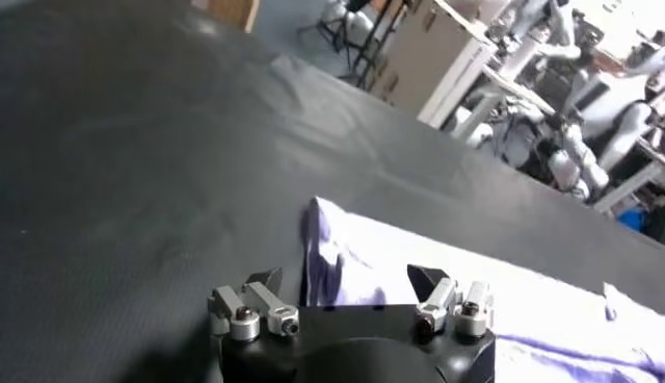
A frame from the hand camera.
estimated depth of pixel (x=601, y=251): 56.0 centimetres.
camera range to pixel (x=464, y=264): 33.7 centimetres.
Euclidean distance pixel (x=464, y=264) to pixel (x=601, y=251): 38.6 centimetres.
